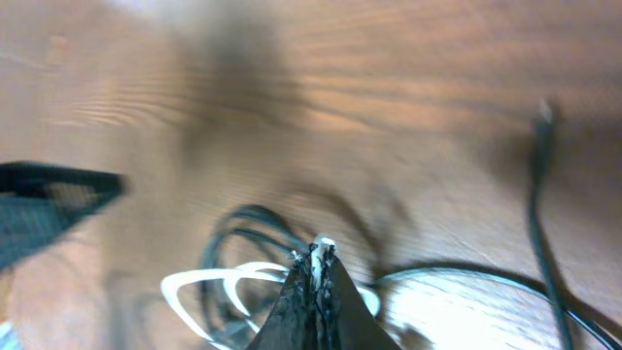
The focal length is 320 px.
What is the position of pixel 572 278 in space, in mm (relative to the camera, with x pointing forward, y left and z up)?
(139, -118, -47)

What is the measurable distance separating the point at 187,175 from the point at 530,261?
11.98 inches

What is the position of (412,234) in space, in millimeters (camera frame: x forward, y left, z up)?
(185, -61, -36)

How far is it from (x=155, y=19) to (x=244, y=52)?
225 millimetres

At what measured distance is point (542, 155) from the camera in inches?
5.99

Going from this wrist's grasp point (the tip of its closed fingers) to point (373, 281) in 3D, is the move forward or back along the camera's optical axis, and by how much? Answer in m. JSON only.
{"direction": "forward", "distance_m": 0.101}

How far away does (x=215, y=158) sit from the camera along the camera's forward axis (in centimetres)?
31.1

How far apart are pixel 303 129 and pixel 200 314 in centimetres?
19.8

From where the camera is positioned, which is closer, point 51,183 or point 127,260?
point 51,183

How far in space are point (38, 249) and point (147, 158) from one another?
0.887 feet

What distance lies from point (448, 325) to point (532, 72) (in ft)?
0.45

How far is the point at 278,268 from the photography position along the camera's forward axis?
24.3cm

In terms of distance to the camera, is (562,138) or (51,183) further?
(51,183)

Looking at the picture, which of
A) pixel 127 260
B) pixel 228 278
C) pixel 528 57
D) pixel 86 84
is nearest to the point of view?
pixel 528 57

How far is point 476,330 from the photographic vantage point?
0.16 m

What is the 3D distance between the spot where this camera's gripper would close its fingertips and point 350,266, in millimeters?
118

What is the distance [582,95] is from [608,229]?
62 millimetres

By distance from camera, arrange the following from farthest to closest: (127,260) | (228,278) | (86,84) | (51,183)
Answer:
1. (86,84)
2. (127,260)
3. (228,278)
4. (51,183)

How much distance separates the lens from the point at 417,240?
183mm

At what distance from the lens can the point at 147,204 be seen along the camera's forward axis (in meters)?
0.38

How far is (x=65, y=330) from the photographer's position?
1.618 ft

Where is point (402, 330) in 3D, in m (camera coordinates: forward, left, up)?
(0.181, -0.055, -0.090)

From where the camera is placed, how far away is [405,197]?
0.625 ft

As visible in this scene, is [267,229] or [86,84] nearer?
[267,229]

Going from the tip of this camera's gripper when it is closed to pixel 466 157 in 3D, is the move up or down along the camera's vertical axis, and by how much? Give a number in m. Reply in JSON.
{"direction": "up", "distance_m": 0.044}

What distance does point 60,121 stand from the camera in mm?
654

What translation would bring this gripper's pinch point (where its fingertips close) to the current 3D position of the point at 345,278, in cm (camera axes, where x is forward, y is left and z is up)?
(-1.5, -1.0, 0.8)
